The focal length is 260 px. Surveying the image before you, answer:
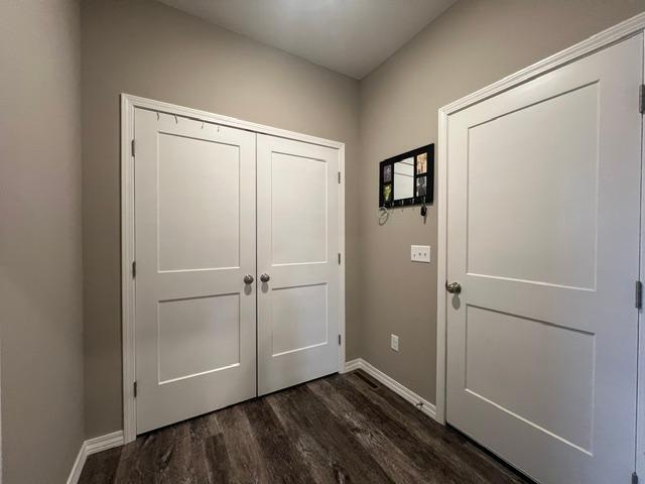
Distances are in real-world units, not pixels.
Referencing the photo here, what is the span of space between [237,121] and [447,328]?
6.57 ft

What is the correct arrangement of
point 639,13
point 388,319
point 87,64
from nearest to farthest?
1. point 639,13
2. point 87,64
3. point 388,319

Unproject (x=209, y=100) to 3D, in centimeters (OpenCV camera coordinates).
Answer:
(-77, -96, 178)

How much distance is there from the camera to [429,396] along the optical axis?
5.94ft

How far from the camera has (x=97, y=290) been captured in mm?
1485

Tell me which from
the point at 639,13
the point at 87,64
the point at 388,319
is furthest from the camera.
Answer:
the point at 388,319

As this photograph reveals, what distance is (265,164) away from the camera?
1.96 metres

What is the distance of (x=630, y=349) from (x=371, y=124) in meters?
2.08

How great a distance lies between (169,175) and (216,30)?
3.53 ft

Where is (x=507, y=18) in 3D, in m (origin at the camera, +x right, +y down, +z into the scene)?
(0.97, -1.17, 1.37)

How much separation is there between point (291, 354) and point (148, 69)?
2.19 m

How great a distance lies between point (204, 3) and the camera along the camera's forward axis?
1.64 meters

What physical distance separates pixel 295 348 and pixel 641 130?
2.24 meters

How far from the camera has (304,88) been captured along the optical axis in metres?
2.16

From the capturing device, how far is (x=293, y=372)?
6.97 ft

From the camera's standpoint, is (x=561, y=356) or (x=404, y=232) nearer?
(x=561, y=356)

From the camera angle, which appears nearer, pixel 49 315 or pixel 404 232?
pixel 49 315

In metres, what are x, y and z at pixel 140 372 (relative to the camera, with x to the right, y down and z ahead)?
(-1.11, 0.79, 1.59)

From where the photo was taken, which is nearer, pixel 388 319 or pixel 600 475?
pixel 600 475

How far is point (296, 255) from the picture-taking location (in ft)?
6.99

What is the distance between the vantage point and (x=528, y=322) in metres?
1.32

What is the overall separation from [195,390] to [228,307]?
0.57 metres

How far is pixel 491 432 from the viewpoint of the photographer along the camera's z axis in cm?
146
